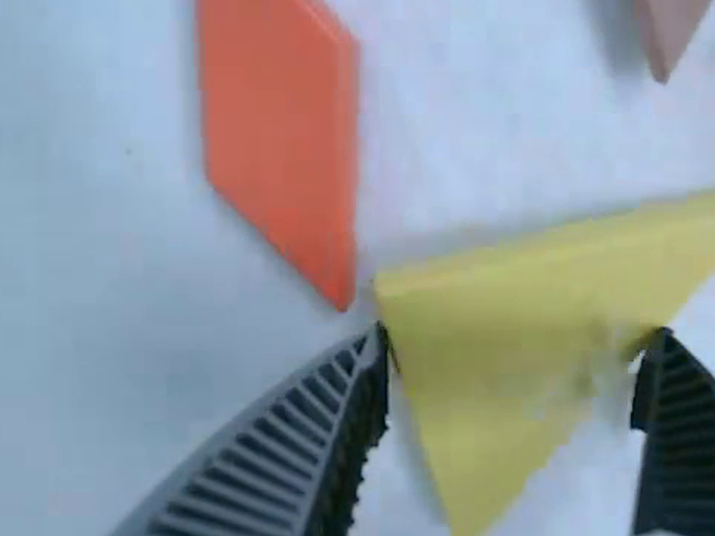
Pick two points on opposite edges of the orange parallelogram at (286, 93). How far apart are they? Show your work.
Actual span: about 2.8 cm
Edges: (200, 96), (360, 91)
Span in pixels = sqrt((360 - 200)^2 + (96 - 91)^2) = 160 px
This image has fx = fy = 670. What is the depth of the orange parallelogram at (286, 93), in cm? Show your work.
Distance from the camera = focal length * actual span / span in pixels = 670 * 2.8 / 160 = 11.7 cm
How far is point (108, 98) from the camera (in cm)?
12.7
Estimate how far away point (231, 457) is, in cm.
9.2
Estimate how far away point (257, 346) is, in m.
0.141
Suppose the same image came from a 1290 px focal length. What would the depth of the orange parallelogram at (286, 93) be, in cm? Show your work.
Distance from the camera = focal length * actual span / span in pixels = 1290 * 2.8 / 160 = 22.6 cm
